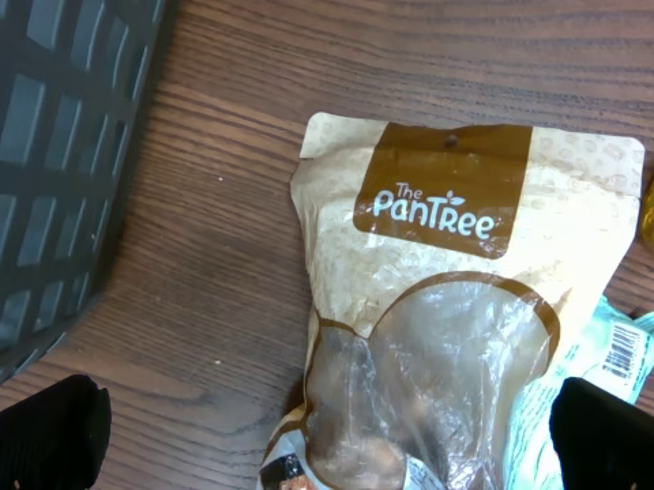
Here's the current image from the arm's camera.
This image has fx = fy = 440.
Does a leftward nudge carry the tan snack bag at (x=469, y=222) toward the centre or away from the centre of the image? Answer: toward the centre
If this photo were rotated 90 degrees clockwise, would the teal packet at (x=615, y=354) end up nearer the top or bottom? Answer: bottom
